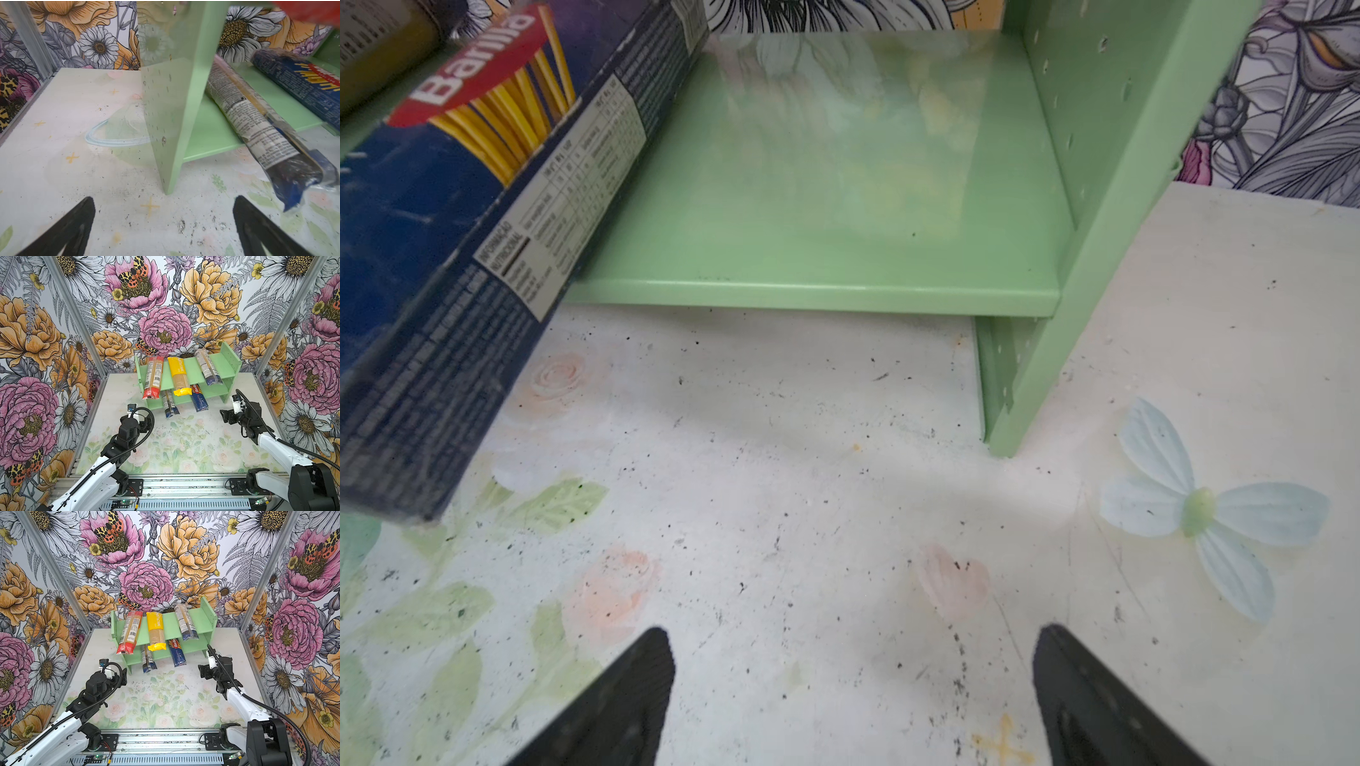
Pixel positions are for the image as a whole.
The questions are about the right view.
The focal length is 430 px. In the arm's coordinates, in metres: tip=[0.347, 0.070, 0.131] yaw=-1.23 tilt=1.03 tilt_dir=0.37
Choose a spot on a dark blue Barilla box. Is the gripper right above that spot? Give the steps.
Dark blue Barilla box: at (418, 265)
Spot straight below the gripper: (864, 673)
Error right in the picture ~ -0.102 m
Error up in the picture ~ 0.077 m
Picture right, in the arm's axes = (cos(yaw), sin(yaw)) = (cos(-1.23), sin(-1.23)) = (0.334, -0.942)
Picture up, in the arm's axes = (-sin(yaw), cos(yaw)) = (0.942, 0.334)
Move = error right * picture right + error up * picture up = -0.102 * (0.334, -0.942) + 0.077 * (0.942, 0.334) = (0.038, 0.122) m
Goal = tip + move = (0.347, 0.070) + (0.038, 0.122) = (0.385, 0.192) m
Length of the move = sqrt(0.038**2 + 0.122**2) = 0.128 m
Lined up (within 0.02 m)? 0.128 >= 0.02, so no
